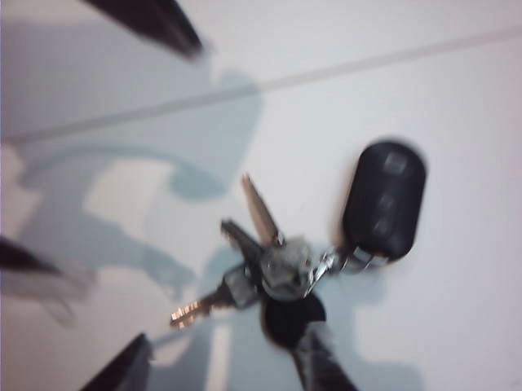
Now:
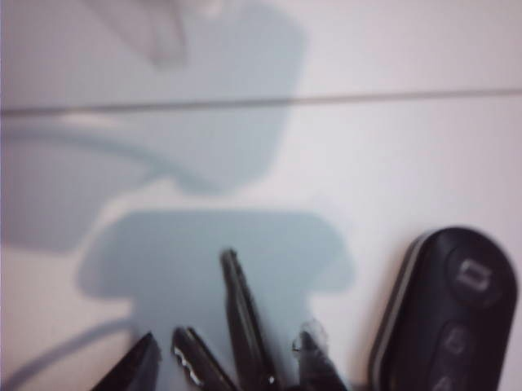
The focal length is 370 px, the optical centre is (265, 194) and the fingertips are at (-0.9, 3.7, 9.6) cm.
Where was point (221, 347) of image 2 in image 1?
[247, 226]
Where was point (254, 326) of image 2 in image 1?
[266, 212]
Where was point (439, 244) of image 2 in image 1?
[370, 152]
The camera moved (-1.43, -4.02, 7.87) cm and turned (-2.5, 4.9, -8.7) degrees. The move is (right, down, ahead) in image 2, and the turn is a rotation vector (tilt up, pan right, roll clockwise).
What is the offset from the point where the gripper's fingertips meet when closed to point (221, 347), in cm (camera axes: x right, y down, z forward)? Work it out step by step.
Match in image 1: (247, 226)
Lens distortion: small
Corrected for the turn = (247, 226) rotated by (2.5, -4.9, 8.7) degrees = (212, 205)
Parallax in y = 205 - 347 = -142 px
Pixels from centre = 205 - 194 = 11 px
Depth = (focal length * move down - pixels from centre * move ahead) / parallax = (370 * (-4.02) - 11 * 7.87) / (-142) = (-1487.4 - 86.57) / (-142) = -1573.97 / (-142) = 11.1 cm
Right of the camera = (x - centre x) * depth / focal length = (221 - 265) * 11.1 / 370 = -1.3 cm
Down from the camera = (y - centre y) * depth / focal length = (347 - 194) * 11.1 / 370 = 4.6 cm
Offset = (right, down, depth) - fingertips = (-1.3, 4.6, 11.1) - (-0.9, 3.7, 9.6) = (-0.4, 0.9, 1.5) cm
Between the fingers? maybe
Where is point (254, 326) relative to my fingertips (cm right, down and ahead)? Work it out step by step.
Match in image 1: (266, 212)
Lens distortion: small
Corrected for the turn = (266, 212) rotated by (2.5, -4.9, 8.7) degrees = (233, 193)
Parallax in y = 193 - 326 = -133 px
Pixels from centre = 193 - 194 = -1 px
Depth = (focal length * move down - pixels from centre * move ahead) / parallax = (370 * (-4.02) - (-1) * 7.87) / (-133) = (-1487.4 - (-7.87)) / (-133) = -1479.53 / (-133) = 11.1 cm
Right of the camera = (x - centre x) * depth / focal length = (254 - 265) * 11.1 / 370 = -0.3 cm
Down from the camera = (y - centre y) * depth / focal length = (326 - 194) * 11.1 / 370 = 4.0 cm
Offset = (right, down, depth) - fingertips = (-0.3, 4.0, 11.1) - (-0.9, 3.7, 9.6) = (0.6, 0.3, 1.5) cm
Between the fingers? maybe
